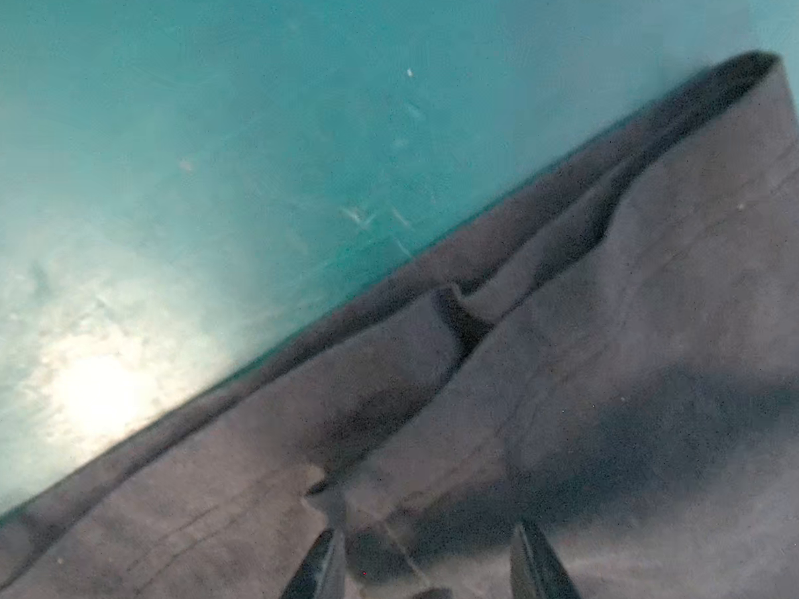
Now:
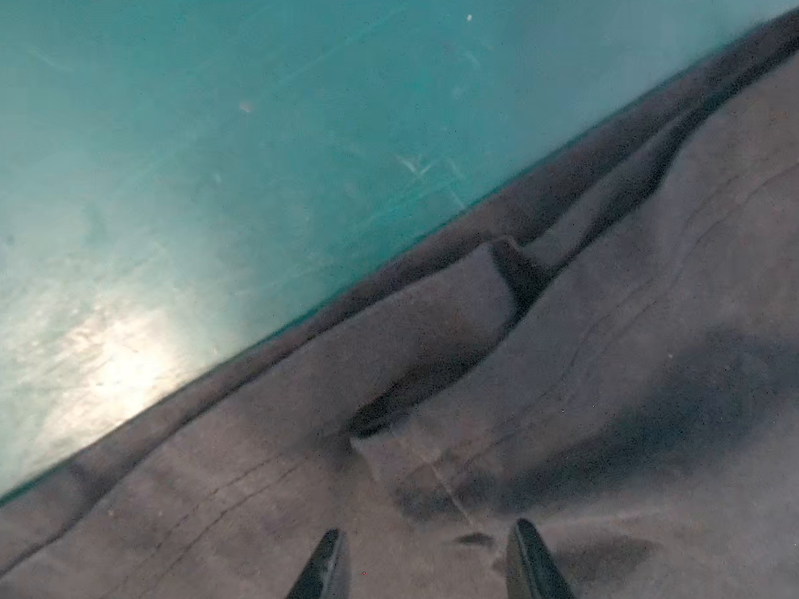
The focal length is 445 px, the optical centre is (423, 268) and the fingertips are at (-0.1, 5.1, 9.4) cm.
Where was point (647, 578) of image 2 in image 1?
out of view
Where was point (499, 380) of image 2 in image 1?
[447, 421]
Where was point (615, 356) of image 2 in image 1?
[563, 399]
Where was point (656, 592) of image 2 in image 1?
out of view
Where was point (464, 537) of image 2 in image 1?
[419, 594]
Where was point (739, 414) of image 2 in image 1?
[691, 456]
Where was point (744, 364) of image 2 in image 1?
[696, 406]
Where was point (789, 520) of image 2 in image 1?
[741, 554]
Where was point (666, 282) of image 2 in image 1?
[614, 326]
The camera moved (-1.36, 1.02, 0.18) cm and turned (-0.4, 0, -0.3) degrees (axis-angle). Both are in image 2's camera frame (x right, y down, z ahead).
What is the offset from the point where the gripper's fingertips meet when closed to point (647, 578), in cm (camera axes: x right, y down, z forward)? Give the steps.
In image 1: out of view, so can't triangulate
Depth by eye: about 13.3 cm
Right of the camera: about 6.7 cm
Down from the camera: about 8.7 cm
Offset = (right, down, depth) - fingertips = (6.7, 8.7, 13.3) - (-0.1, 5.1, 9.4) = (6.8, 3.6, 3.9) cm
If I closed now, would that point be between the fingertips? no
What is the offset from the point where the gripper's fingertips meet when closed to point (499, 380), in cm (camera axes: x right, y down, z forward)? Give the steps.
In image 1: (447, 421)
Lens distortion: small
With the camera's turn undone = (447, 421) rotated by (0.4, 0, 0.3) degrees = (446, 418)
Disparity in x = 446 - 499 = -53 px
Pixels from centre = 446 - 423 = 23 px
Depth = (focal length * move right - pixels from centre * move ahead) / disparity = (445 * (-1.36) - 23 * 0.18) / (-53) = (-605.2 - 4.14) / (-53) = -609.34 / (-53) = 11.5 cm
Right of the camera: about 2.0 cm
Down from the camera: about 2.7 cm
Offset = (right, down, depth) - fingertips = (2.0, 2.7, 11.5) - (-0.1, 5.1, 9.4) = (2.1, -2.4, 2.1) cm
If I closed now, would that point be between the fingertips? no
